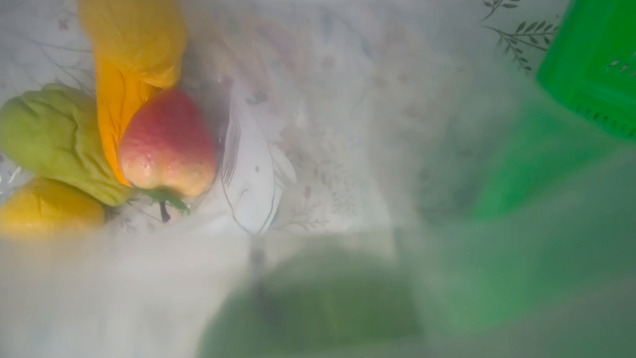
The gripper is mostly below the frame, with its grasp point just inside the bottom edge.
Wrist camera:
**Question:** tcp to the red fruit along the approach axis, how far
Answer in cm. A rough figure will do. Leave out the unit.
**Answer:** 11

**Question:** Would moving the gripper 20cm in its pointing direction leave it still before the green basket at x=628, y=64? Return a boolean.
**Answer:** False

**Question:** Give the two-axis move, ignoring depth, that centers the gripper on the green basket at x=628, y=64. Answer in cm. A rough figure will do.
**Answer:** 20 right, then 8 up

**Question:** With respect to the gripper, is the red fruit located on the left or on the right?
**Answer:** left

